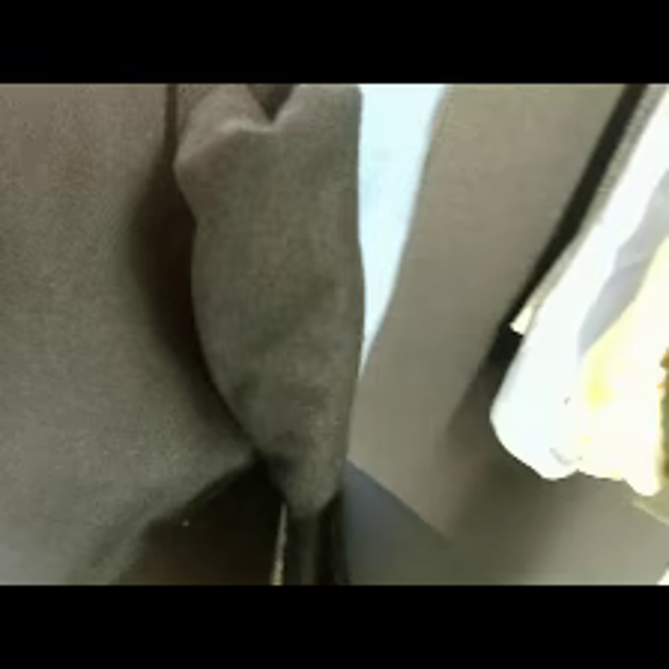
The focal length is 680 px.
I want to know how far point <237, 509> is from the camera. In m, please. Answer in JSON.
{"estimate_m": 0.124}
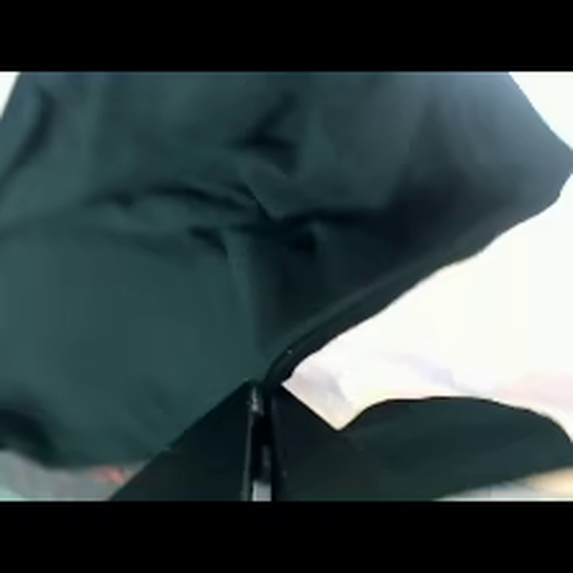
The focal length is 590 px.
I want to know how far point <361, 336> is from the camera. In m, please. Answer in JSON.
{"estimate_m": 0.360}
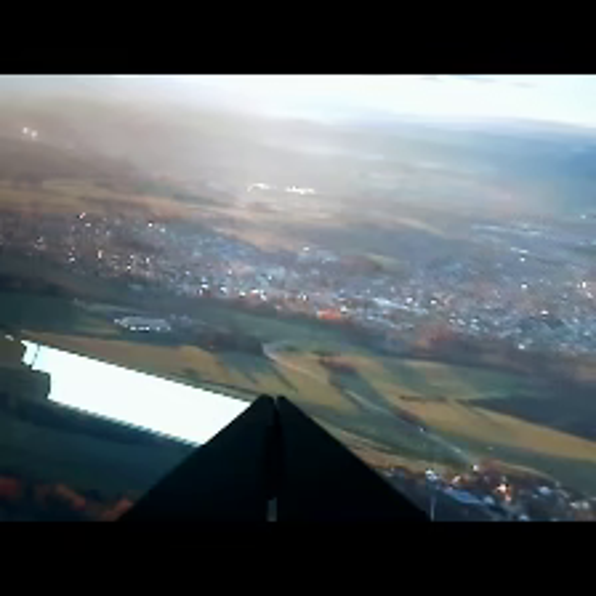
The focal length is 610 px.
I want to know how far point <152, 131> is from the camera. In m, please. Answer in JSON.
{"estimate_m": 0.448}
